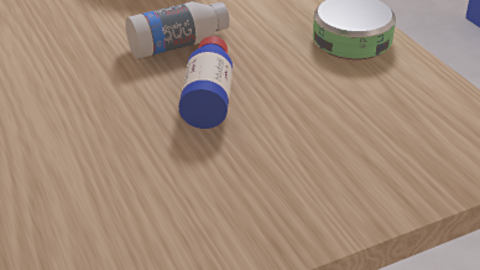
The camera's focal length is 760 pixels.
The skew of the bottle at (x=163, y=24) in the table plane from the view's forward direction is 64°.
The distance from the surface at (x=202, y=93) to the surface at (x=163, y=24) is 13.3 cm.
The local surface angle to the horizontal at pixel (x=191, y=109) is 90°.
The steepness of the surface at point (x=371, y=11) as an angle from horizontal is 0°.
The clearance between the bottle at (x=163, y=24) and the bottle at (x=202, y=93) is 2.7 cm.
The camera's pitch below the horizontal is 39°.
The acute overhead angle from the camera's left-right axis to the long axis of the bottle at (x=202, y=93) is 86°.
